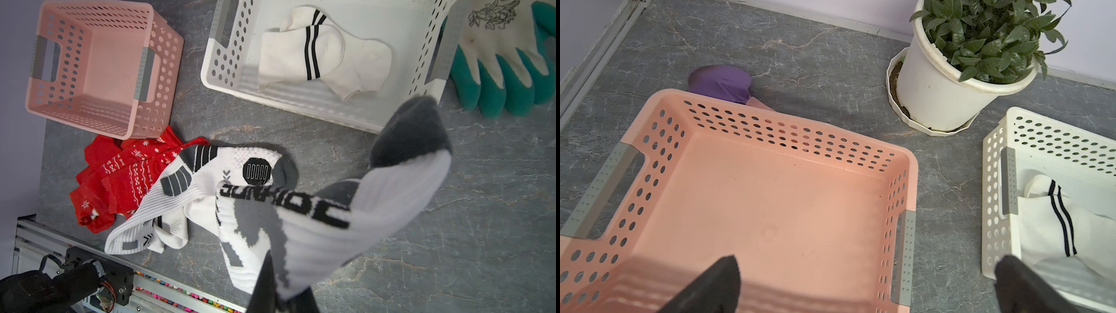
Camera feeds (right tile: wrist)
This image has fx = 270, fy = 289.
- Along the gripper's pointing direction, would the pink basket seen at column 784, row 124 lie beyond a 0.11 meters advance?
- Yes
